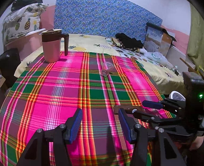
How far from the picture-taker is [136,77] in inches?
12.53

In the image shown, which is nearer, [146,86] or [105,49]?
[146,86]

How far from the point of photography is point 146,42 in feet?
3.993

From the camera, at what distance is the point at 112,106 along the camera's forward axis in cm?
19.4

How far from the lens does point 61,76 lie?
0.790 feet

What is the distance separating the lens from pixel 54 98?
0.570ft

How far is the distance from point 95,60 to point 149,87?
25.4 cm

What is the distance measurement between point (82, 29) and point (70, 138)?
1.413 m

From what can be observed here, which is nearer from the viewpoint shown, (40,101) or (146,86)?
(40,101)

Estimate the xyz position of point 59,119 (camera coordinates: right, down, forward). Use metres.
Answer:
(-0.088, 0.072, 0.141)

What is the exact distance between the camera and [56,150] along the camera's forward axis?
4.1 cm

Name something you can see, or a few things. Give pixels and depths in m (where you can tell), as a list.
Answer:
- brown lid (50, 36): 0.223 m
- clear plastic cup (106, 69)
- wrapper (123, 106)
- bed (88, 44): 0.839 m
- cardboard box (159, 38): 0.892 m

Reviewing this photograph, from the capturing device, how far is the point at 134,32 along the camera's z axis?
118.9 cm

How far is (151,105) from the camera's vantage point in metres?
0.169

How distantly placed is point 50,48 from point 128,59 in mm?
397

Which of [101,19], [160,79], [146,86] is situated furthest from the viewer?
[101,19]

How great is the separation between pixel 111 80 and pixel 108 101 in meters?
0.087

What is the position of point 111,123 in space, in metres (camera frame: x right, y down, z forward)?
(0.021, 0.084, 0.160)
